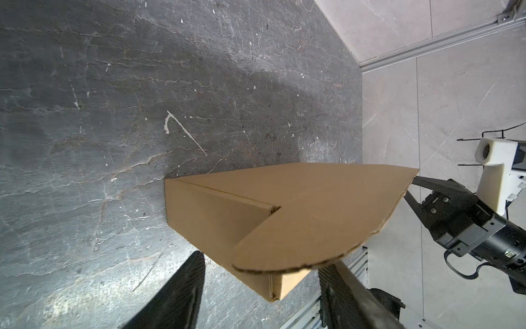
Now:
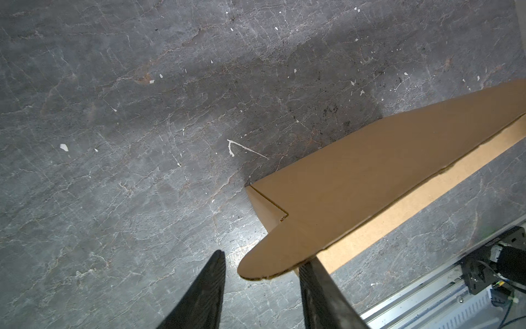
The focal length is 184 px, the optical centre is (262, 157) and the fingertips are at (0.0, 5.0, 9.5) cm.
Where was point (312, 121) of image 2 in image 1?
[255, 138]
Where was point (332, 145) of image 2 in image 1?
[269, 167]
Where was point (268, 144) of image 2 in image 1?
[211, 139]
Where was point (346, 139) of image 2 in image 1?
[278, 165]
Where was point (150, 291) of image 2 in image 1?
out of view
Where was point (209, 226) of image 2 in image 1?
[90, 216]
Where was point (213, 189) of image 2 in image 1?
[121, 164]
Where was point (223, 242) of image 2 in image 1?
[103, 248]
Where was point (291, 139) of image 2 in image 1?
[234, 145]
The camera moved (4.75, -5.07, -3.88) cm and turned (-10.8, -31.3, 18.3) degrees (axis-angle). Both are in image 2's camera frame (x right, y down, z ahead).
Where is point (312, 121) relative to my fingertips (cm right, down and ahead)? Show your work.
Same point in image 1: (255, 138)
Lens distortion: small
With the camera's turn undone = (255, 138) rotated by (10.8, 31.3, -18.3) degrees = (351, 82)
Parallax in x = 351 - 312 = 39 px
Pixels from centre = 351 - 262 = 89 px
Depth = (focal length * move right - pixels from centre * move ahead) / parallax = (184 * 4.75 - 89 * (-3.88)) / 39 = (874 - (-345.32)) / 39 = 1219.32 / 39 = 31.3 cm
Right of the camera ~ 8.5 cm
Down from the camera ~ -5.8 cm
From the fingertips = (right, down, depth) - fingertips = (8.5, -5.8, 31.3) - (0.0, 5.0, 9.5) = (8.5, -10.8, 21.8) cm
Between the fingers? no
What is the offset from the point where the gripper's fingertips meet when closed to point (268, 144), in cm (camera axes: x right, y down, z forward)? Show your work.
Same point in image 1: (211, 139)
Lens distortion: small
With the camera's turn undone = (211, 139) rotated by (10.8, 31.3, -18.3) degrees = (304, 104)
Parallax in y = 104 - 144 = -40 px
Pixels from centre = 104 - 157 = -53 px
Depth = (focal length * move down - pixels from centre * move ahead) / parallax = (184 * (-5.07) - (-53) * (-3.88)) / (-40) = (-932.88 - 205.64) / (-40) = -1138.52 / (-40) = 28.5 cm
Right of the camera = (x - centre x) * depth / focal length = (268 - 262) * 28.5 / 184 = 0.9 cm
Down from the camera = (y - centre y) * depth / focal length = (144 - 157) * 28.5 / 184 = -2.0 cm
From the fingertips = (right, down, depth) - fingertips = (0.9, -2.0, 28.5) - (0.0, 5.0, 9.5) = (0.9, -7.0, 19.0) cm
Between the fingers? no
